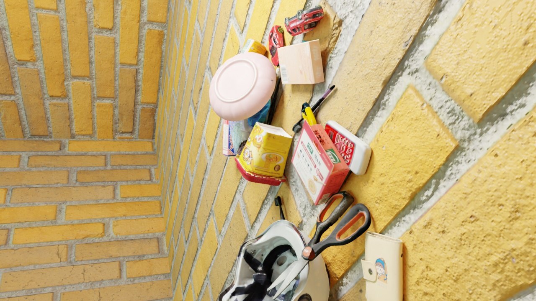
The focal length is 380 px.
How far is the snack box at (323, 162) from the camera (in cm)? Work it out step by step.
Edges: (302, 126), (338, 191)
Real size ≈ 13.7 cm
Size in pixels = √((338 - 302)² + (191 - 126)²) = 74 px
Depth = focal length × real size / size in pixels = 380 × 13.7 / 74 = 70.4 cm
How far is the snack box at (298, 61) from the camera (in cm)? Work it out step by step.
Edges: (302, 42), (308, 84)
Real size ≈ 9.1 cm
Size in pixels = √((308 - 302)² + (84 - 42)²) = 42 px
Depth = focal length × real size / size in pixels = 380 × 9.1 / 42 = 82.3 cm
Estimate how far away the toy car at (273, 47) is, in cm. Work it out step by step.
Edges: (277, 25), (275, 66)
Real size ≈ 10.2 cm
Size in pixels = √((277 - 275)² + (66 - 25)²) = 41 px
Depth = focal length × real size / size in pixels = 380 × 10.2 / 41 = 94.5 cm
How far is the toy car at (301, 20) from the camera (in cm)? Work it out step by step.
Edges: (285, 26), (323, 15)
Real size ≈ 8.3 cm
Size in pixels = √((323 - 285)² + (26 - 15)²) = 40 px
Depth = focal length × real size / size in pixels = 380 × 8.3 / 40 = 78.9 cm
